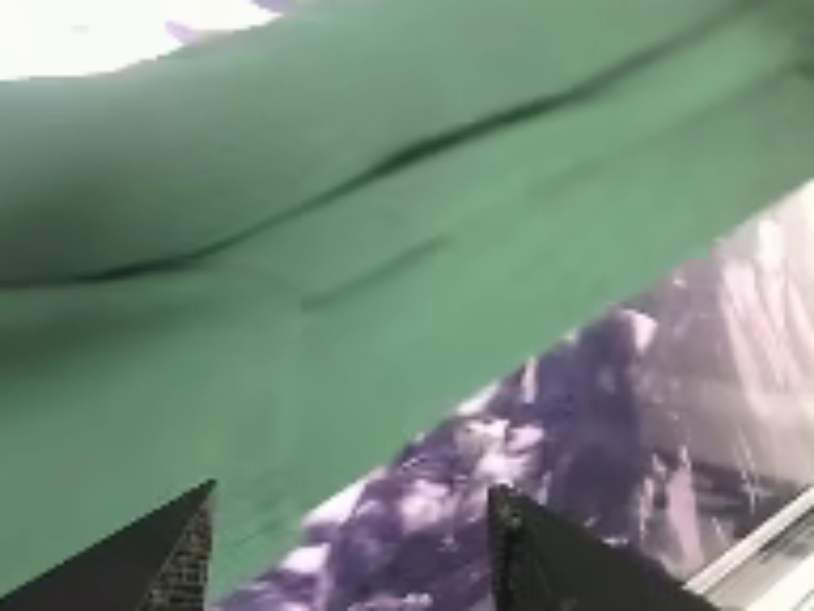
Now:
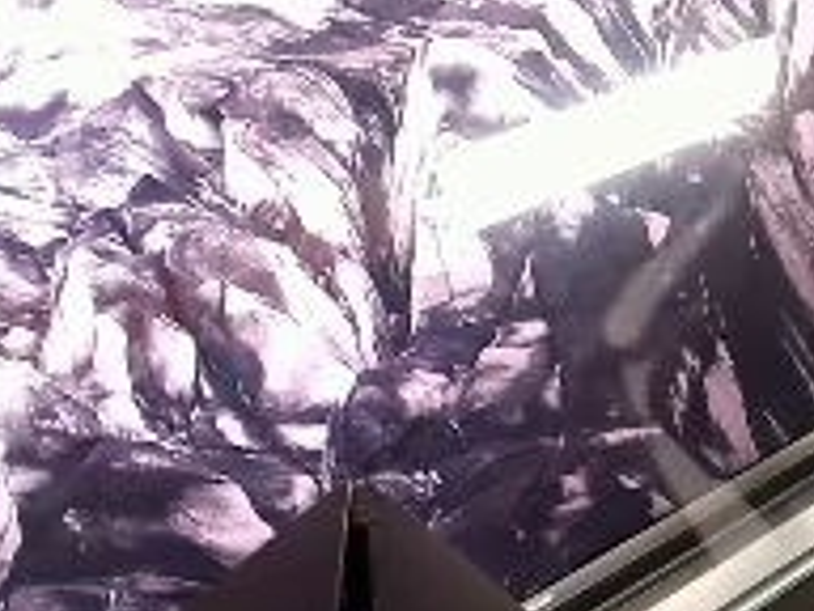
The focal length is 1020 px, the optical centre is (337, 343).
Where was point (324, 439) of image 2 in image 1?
[324, 558]
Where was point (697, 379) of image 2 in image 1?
[661, 486]
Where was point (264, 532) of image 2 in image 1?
out of view
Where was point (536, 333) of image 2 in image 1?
[531, 438]
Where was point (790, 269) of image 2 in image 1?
[744, 376]
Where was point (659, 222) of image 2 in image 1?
[645, 325]
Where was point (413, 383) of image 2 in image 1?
[415, 494]
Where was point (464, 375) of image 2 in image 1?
[463, 484]
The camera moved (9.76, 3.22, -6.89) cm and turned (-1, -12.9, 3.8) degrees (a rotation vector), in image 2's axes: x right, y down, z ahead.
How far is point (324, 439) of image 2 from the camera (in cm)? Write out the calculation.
Match in image 1: (324, 558)
Lens distortion: small
Without the rotation = (324, 558) rotated by (1, 12.9, -3.8) degrees = (571, 537)
Disparity in x = 571 - 324 = 247 px
Pixels from centre = 571 - 337 = 234 px
Depth = (focal length * move right - pixels from centre * move ahead) / disparity = (1020 * 9.76 - 234 * (-6.89)) / 247 = (9955.2 - (-1612.26)) / 247 = 11567.46 / 247 = 46.8 cm
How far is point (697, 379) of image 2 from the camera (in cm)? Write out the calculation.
Match in image 1: (661, 486)
Lens distortion: small
Without the rotation = (661, 486) rotated by (1, 12.9, -3.8) degrees = (947, 450)
Disparity in x = 947 - 697 = 250 px
Pixels from centre = 947 - 337 = 610 px
Depth = (focal length * move right - pixels from centre * move ahead) / disparity = (1020 * 9.76 - 610 * (-6.89)) / 250 = (9955.2 - (-4202.9)) / 250 = 14158.1 / 250 = 56.6 cm
